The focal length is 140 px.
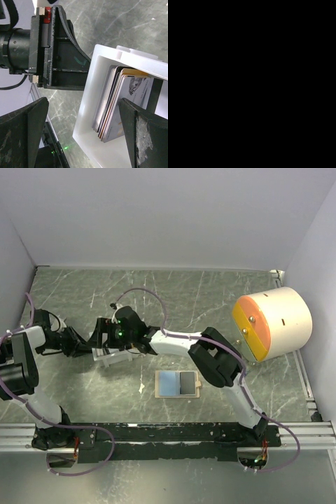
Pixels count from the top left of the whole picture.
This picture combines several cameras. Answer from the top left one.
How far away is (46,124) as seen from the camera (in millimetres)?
427

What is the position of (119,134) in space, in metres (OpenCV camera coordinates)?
(0.042, 0.060, 0.164)

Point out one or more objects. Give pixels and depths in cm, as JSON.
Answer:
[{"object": "credit cards", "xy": [114, 101], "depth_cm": 13.8}, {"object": "white plastic tray", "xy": [88, 105], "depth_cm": 15.2}]

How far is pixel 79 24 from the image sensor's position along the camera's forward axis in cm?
30.2

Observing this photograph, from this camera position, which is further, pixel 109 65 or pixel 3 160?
pixel 109 65

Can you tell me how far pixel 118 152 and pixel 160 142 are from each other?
101 millimetres

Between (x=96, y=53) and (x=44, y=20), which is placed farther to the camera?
(x=44, y=20)

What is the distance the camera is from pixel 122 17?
0.685 feet

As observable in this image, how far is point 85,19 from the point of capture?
11.17 inches

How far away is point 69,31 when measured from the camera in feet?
0.560

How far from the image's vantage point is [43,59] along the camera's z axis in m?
0.170

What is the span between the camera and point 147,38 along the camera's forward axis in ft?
0.583

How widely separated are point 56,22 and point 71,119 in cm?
22.7

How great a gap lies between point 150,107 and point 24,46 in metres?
0.172

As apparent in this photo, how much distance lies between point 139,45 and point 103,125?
0.119 metres

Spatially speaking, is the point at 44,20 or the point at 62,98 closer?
the point at 44,20

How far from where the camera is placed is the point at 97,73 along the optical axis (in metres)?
0.142

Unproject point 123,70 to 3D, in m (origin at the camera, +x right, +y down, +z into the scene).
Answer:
(0.037, -0.013, 0.128)
